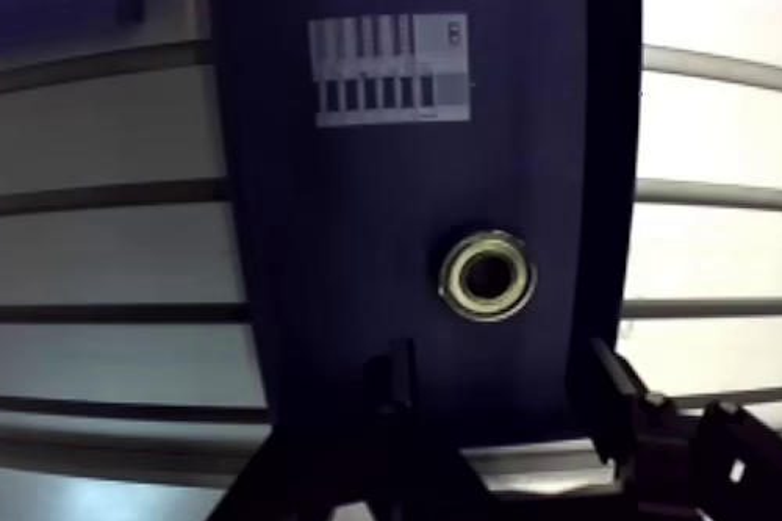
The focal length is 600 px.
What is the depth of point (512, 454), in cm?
26.4
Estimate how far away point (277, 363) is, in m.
0.222
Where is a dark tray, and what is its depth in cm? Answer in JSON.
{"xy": [340, 219], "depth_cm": 20.5}
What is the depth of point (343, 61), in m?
0.181
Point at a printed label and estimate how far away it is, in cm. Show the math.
Pixel: (390, 72)
Opposite edges: (311, 72), (468, 65)
Size in pixels = sqrt((468 - 311)^2 + (72 - 65)^2) = 157 px
Actual size: about 5.0 cm
Distance from the camera = focal length * actual size / size in pixels = 600 * 5.0 / 157 = 19.1 cm
